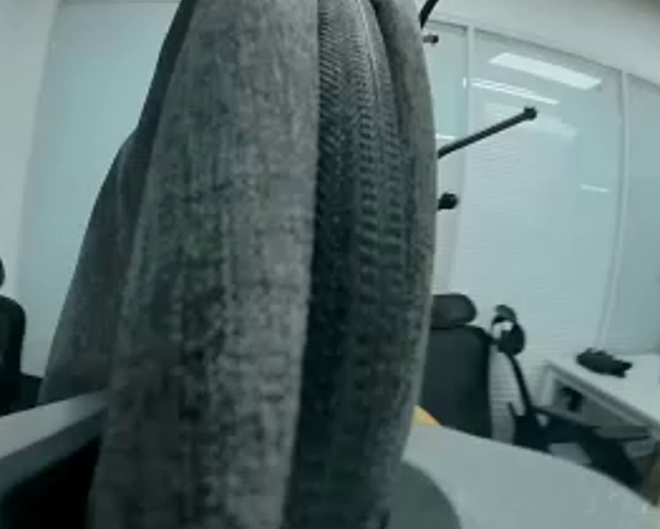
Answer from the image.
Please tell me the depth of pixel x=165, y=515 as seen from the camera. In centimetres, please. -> About 7 centimetres
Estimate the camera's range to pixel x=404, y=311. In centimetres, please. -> About 8 centimetres
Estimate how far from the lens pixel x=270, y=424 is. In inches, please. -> About 3 inches
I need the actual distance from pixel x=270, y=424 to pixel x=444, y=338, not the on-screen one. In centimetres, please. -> About 174 centimetres
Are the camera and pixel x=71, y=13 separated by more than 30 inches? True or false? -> True
